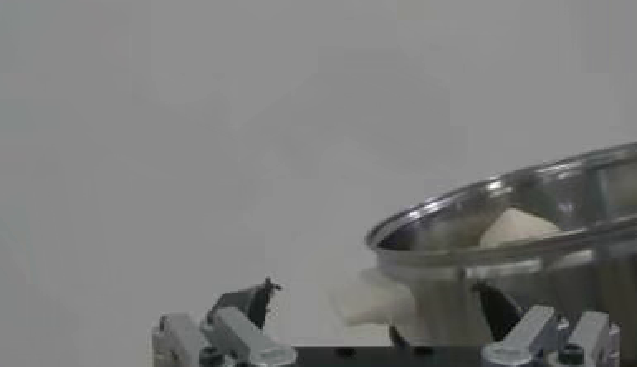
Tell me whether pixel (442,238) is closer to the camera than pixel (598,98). Yes.
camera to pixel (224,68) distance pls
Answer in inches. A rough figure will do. About 27 inches.
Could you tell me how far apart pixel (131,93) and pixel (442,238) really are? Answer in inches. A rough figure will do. About 17 inches.
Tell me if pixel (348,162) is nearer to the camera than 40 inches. Yes.
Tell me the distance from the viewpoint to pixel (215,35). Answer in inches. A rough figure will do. About 27 inches.
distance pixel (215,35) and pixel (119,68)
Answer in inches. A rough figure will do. About 5 inches.
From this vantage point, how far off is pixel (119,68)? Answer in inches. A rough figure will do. About 27 inches.
